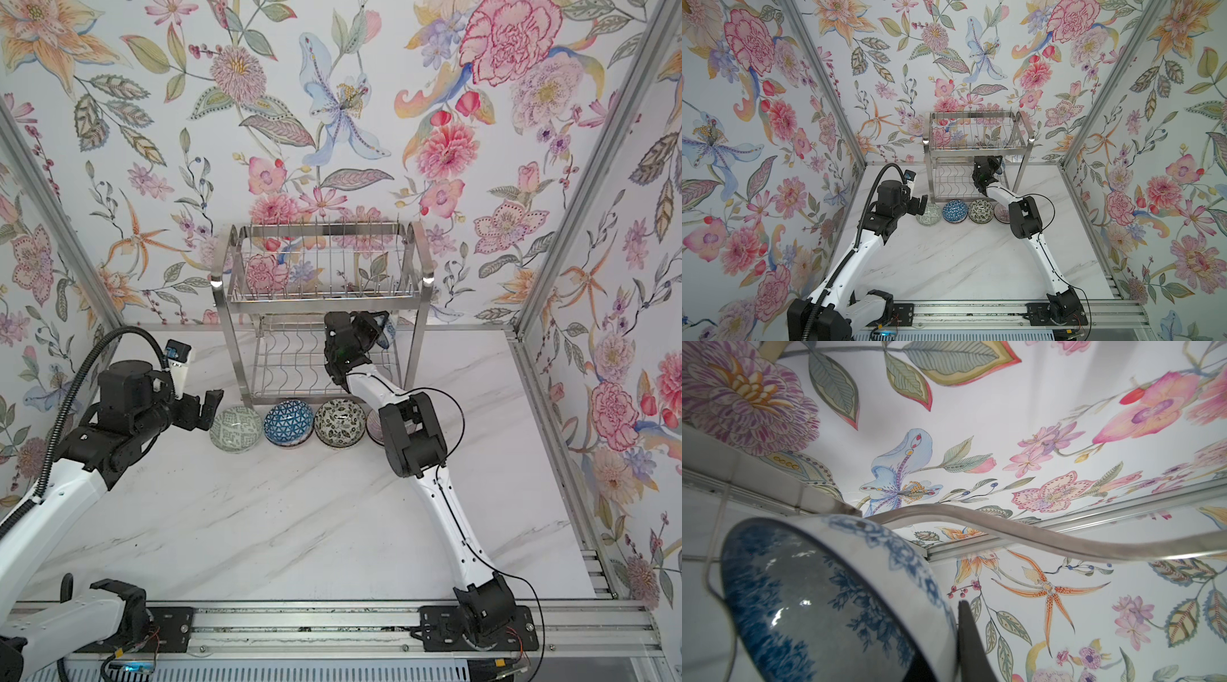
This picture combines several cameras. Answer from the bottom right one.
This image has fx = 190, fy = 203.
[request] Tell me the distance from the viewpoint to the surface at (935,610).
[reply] 68 mm.
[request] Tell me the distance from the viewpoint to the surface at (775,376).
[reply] 124 mm.
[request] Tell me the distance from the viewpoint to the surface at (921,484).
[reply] 279 mm.
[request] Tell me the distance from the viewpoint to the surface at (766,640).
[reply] 102 mm.
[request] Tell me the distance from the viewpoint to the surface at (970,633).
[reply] 70 mm.
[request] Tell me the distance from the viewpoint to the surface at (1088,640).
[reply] 408 mm.
